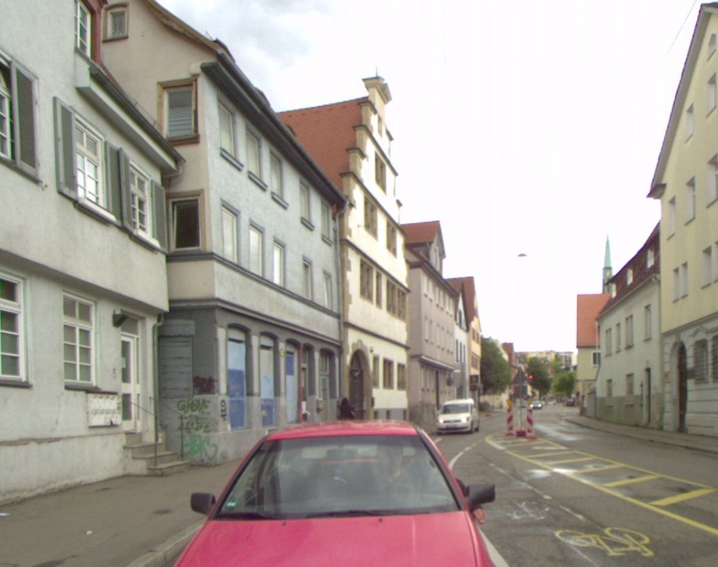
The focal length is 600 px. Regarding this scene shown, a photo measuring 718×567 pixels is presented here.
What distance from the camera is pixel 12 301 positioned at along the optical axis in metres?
9.51

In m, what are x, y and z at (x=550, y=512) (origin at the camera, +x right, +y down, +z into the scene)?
(2.83, 3.32, 8.18)

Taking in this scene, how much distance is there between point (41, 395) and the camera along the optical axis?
974cm

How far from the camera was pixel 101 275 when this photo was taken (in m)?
11.5

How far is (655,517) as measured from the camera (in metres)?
7.50

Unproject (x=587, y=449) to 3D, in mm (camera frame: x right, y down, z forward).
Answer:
(7557, 5390, 18659)

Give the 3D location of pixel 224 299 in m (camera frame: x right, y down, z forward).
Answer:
(-3.21, 0.47, 15.04)

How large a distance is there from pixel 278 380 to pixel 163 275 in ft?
17.0

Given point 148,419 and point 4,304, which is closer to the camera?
point 4,304

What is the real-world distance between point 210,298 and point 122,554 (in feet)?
29.3

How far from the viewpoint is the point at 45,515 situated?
8456mm

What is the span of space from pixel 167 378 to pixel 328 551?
12.6m

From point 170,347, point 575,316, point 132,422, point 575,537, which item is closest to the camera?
point 575,537

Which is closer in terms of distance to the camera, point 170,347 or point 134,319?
point 134,319

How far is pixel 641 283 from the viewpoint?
101 feet

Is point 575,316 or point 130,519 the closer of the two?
point 130,519

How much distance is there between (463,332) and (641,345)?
79.0 feet

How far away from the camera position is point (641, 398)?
29702 mm

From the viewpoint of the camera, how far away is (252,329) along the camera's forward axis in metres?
16.4

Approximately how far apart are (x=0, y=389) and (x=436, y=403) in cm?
3456

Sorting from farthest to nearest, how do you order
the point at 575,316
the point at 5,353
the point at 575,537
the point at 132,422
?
the point at 575,316, the point at 132,422, the point at 5,353, the point at 575,537

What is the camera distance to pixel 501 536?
671 cm

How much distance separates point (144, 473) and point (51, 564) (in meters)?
6.12
